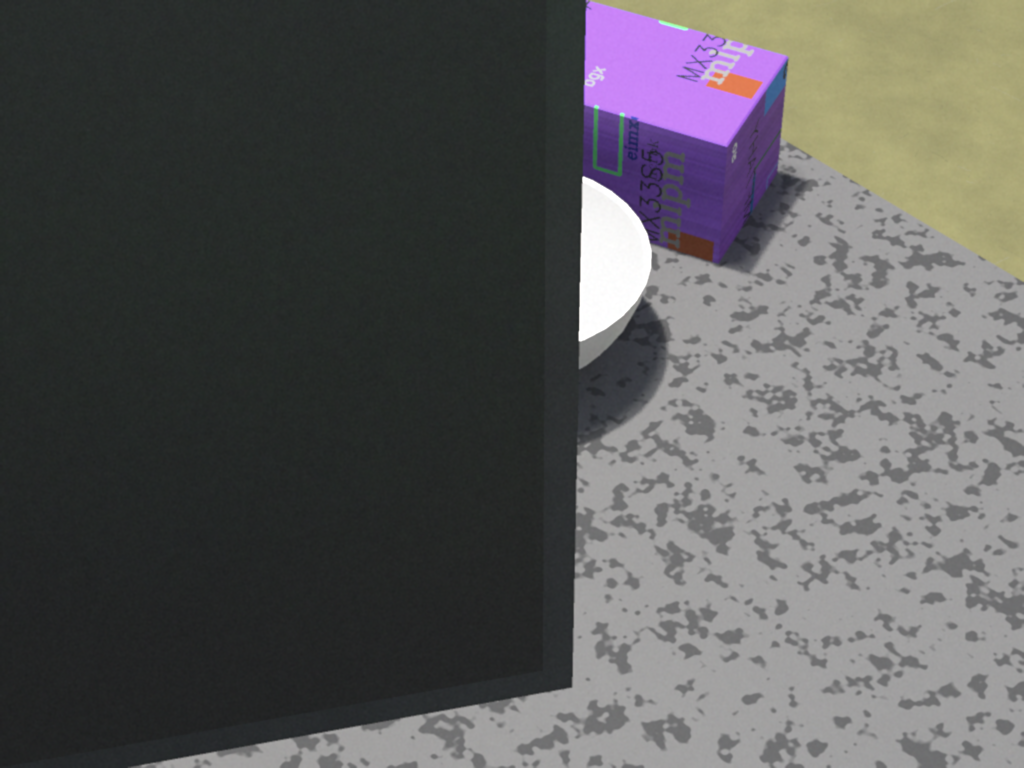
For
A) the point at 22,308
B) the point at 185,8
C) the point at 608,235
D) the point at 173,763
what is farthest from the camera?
the point at 608,235

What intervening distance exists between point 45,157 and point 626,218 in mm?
504

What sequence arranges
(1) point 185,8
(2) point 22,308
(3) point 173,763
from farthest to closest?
(3) point 173,763 > (2) point 22,308 > (1) point 185,8

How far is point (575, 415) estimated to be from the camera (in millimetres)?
580

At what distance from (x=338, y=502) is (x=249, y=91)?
0.133 meters

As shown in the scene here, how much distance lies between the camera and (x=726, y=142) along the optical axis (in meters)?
0.971

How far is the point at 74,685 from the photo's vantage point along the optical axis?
60.9 cm

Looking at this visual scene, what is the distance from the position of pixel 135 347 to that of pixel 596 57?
1.704 feet

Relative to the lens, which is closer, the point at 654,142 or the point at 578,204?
the point at 578,204

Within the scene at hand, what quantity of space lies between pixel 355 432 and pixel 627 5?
5.940ft

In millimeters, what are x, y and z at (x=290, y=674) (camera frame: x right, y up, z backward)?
(-61, -80, -625)

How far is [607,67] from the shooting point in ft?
3.313

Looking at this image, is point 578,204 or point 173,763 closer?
point 578,204

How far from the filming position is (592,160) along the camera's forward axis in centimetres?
101.1

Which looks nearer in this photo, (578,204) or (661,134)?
(578,204)

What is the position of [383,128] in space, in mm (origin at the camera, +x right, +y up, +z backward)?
(-28, 57, -502)

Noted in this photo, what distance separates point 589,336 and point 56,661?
0.360m

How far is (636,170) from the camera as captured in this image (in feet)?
3.290

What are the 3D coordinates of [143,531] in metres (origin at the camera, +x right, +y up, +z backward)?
(-0.093, -0.037, -0.574)

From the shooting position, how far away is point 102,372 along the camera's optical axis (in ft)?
1.751

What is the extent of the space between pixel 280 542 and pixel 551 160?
134 mm

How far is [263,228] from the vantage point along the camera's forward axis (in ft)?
1.687

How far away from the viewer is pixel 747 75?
1.005 metres
